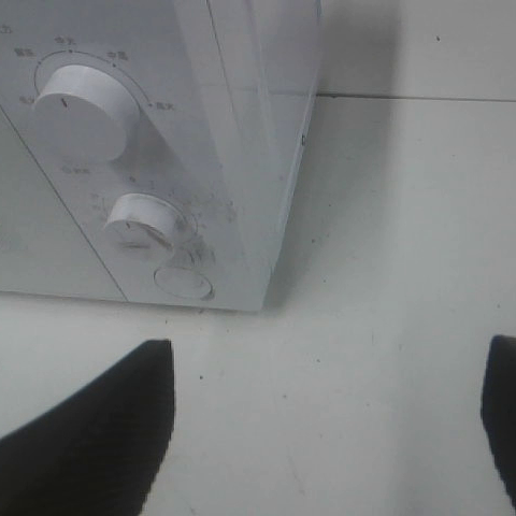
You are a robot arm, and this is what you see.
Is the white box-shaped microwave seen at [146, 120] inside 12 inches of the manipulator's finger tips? Yes.
